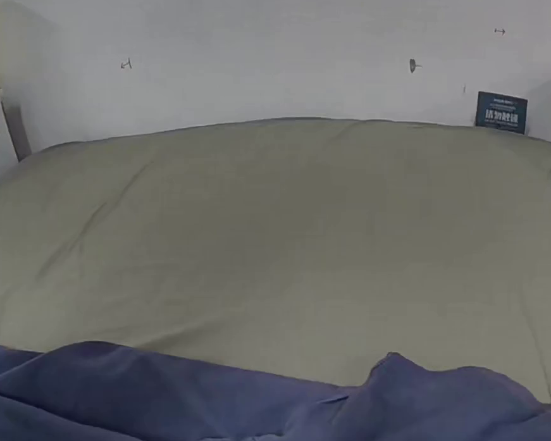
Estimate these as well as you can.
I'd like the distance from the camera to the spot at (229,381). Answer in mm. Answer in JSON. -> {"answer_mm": 240}
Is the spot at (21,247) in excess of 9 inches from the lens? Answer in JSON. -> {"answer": true}
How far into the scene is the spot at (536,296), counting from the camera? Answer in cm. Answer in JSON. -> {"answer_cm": 31.3}
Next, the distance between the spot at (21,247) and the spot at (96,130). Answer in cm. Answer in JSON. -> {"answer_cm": 96.2}
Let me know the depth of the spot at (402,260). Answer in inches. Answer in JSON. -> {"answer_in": 15.1}
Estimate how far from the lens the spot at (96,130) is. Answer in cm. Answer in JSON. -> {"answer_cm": 137.5}
